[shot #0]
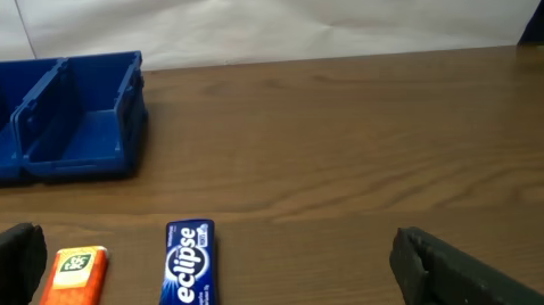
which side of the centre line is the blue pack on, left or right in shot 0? left
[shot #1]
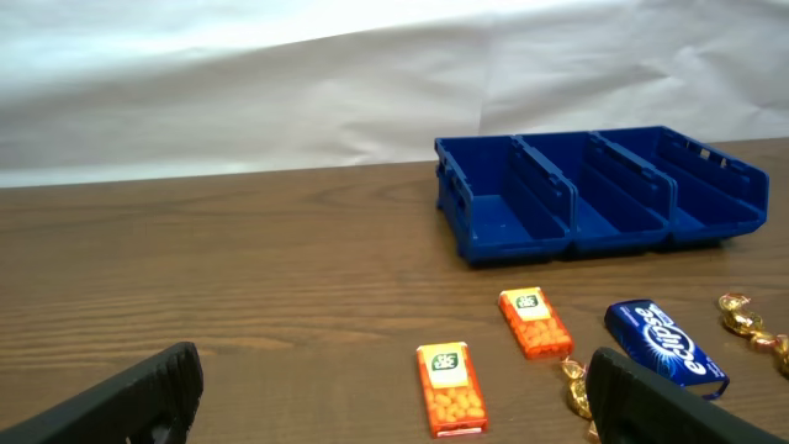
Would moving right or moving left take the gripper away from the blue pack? left
